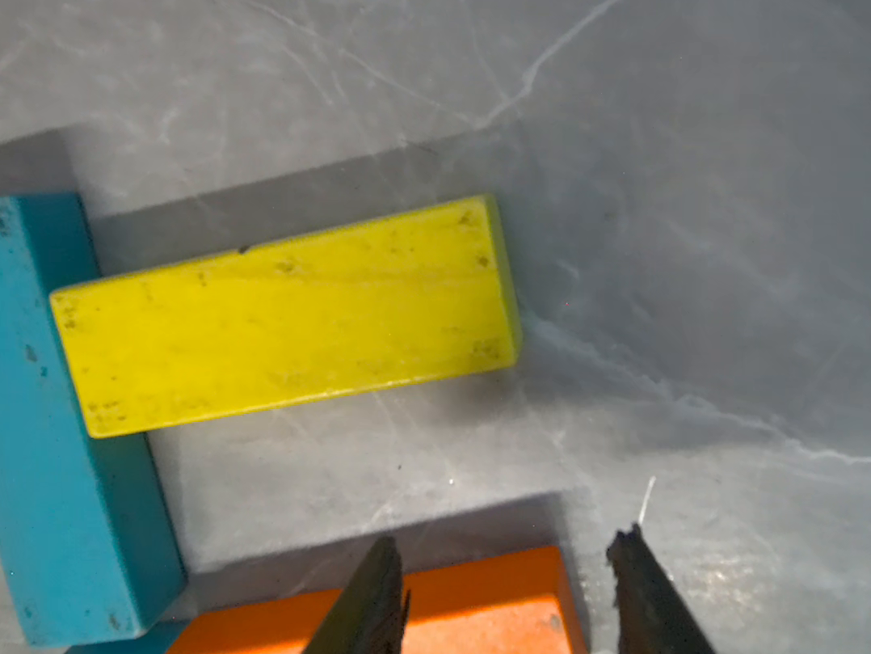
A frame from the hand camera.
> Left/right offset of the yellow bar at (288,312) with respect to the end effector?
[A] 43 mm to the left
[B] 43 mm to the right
[A]
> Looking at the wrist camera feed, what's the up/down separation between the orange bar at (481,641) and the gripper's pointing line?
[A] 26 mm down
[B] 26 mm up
[A]
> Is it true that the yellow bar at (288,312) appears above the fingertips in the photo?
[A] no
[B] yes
[B]
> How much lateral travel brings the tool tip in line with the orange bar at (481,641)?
6 mm to the left
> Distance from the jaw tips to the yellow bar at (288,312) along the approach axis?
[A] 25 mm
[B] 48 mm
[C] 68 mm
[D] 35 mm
[A]
